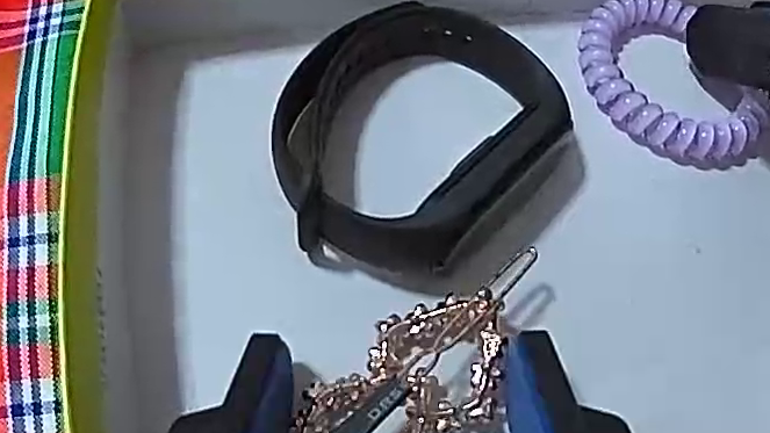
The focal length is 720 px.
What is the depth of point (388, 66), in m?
0.17
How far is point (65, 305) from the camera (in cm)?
9.9
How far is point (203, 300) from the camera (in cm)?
13.4
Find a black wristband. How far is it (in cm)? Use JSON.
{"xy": [498, 174], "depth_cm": 13.3}
